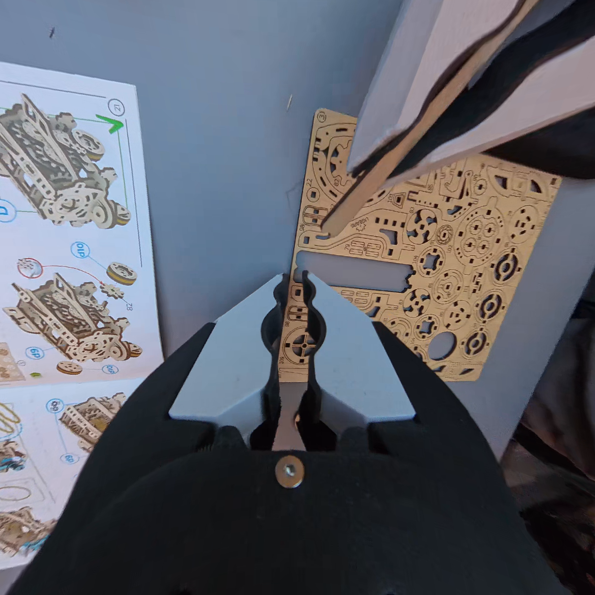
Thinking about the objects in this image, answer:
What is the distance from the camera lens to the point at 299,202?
144 millimetres

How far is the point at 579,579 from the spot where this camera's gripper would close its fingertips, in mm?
3290

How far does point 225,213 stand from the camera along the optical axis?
0.136 metres

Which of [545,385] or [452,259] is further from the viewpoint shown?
[545,385]

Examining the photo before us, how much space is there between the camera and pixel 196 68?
0.374 ft

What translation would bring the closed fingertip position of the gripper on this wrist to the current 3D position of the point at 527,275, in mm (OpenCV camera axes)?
(183, -3, 45)

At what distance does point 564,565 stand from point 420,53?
334.4 cm

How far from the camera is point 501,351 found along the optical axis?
22.0cm

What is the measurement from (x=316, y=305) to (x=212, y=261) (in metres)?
0.072

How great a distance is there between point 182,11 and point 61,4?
4.5 cm

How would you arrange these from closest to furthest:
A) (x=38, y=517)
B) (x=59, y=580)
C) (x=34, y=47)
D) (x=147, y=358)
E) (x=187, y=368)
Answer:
(x=59, y=580) → (x=187, y=368) → (x=34, y=47) → (x=147, y=358) → (x=38, y=517)

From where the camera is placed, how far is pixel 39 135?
0.358 feet

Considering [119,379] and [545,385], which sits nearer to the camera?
[119,379]

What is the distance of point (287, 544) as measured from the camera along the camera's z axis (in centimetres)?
4.1

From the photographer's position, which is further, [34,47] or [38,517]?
[38,517]

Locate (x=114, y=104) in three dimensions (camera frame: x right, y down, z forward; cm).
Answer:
(-8.2, -8.6, 11.2)

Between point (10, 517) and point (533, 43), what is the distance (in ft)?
1.126

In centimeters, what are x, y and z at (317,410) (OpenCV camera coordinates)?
(0.6, 3.3, 7.4)

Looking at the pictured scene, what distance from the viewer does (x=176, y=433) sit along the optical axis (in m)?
0.060

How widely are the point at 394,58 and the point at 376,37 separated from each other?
90 millimetres

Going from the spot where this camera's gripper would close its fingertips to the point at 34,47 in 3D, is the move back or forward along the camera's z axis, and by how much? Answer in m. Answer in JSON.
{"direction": "back", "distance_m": 0.052}

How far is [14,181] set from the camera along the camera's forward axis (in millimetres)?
112

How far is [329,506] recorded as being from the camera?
0.045 meters

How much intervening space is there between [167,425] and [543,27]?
138 mm

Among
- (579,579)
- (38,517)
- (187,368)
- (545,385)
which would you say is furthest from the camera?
(579,579)

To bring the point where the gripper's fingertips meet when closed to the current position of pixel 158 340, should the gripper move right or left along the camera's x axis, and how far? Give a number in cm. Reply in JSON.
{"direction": "left", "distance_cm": 8.1}

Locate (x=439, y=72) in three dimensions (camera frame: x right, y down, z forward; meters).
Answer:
(0.036, -0.057, 0.063)
